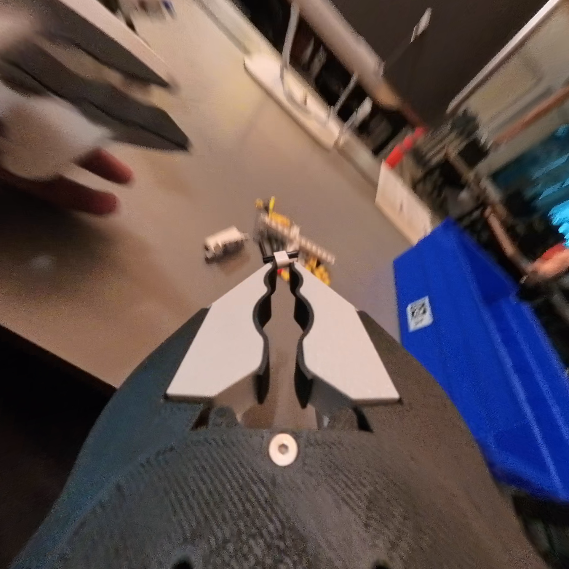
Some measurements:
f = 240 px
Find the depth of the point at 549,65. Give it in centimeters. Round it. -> 461 centimeters
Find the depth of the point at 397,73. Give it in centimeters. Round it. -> 38 centimeters
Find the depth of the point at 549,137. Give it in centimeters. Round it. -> 494 centimeters
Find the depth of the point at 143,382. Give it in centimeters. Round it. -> 7 centimeters
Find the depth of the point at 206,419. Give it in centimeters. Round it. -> 6 centimeters
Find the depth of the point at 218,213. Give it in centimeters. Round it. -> 23 centimeters
